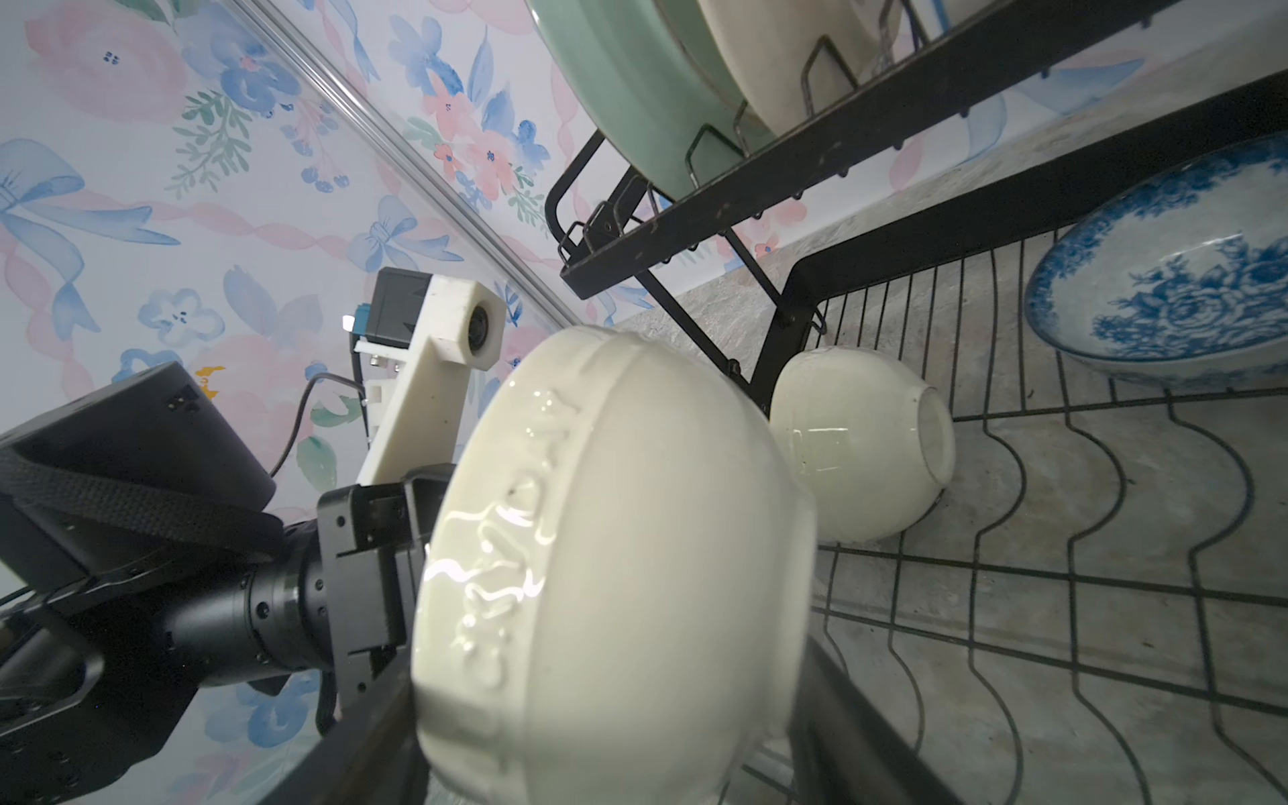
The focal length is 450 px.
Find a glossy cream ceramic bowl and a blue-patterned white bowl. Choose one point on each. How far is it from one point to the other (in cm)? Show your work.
Glossy cream ceramic bowl: at (614, 602), depth ≈ 7.0 cm
Blue-patterned white bowl: at (1124, 303), depth ≈ 23.8 cm
Gap in the image plane ≈ 28.3 cm
Depth gap = 23.8 - 7.0 = 16.8 cm
Straight-line distance = √(gap in the image plane² + depth gap²) = √(28.3² + 16.8²) = 32.9 cm
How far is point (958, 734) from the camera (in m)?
0.216
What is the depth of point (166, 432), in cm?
15.6
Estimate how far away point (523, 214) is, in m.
0.785
